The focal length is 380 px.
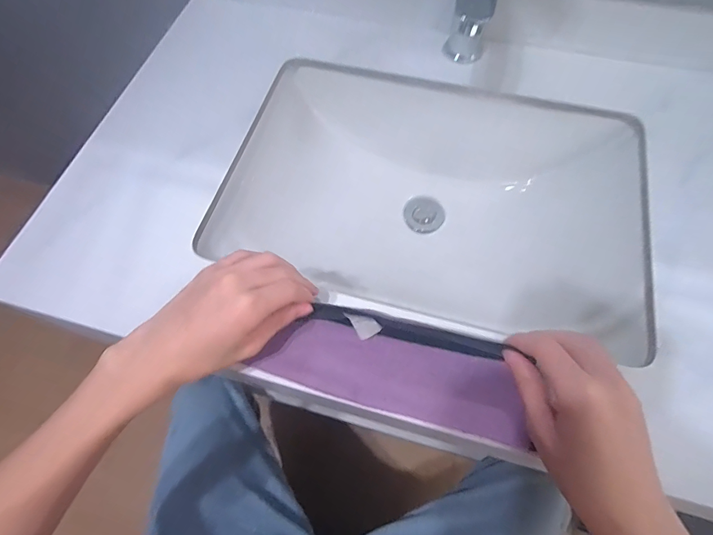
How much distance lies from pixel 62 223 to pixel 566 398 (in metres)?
0.478

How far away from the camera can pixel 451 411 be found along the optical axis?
0.315 m

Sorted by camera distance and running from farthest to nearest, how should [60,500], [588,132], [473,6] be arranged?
1. [588,132]
2. [473,6]
3. [60,500]

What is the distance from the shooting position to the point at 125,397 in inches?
10.19

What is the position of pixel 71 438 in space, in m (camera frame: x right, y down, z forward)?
(-0.189, 0.114, 0.251)

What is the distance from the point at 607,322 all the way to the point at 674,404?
93 millimetres

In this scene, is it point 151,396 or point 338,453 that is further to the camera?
point 338,453

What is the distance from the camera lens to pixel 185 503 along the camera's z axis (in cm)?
50.1

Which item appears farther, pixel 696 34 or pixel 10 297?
pixel 696 34

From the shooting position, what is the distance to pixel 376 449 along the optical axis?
1110mm

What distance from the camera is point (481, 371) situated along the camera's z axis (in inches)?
12.47

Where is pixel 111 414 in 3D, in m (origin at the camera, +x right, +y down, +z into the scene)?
(-0.166, 0.100, 0.257)

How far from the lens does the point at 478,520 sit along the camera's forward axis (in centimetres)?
53.1

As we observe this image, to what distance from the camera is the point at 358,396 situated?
31.1 centimetres

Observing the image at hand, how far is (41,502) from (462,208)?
1.757ft

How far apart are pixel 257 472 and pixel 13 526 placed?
0.361 metres

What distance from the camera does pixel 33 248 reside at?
38.2 cm

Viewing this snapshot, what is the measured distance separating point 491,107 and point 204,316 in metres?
0.460

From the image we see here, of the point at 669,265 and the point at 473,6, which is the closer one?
the point at 669,265

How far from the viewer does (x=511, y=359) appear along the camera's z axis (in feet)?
0.936

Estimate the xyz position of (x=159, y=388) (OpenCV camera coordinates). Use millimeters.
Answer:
(-139, 85, 266)

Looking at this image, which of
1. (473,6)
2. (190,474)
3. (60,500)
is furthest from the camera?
(190,474)

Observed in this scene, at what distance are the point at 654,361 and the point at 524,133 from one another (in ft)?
1.064
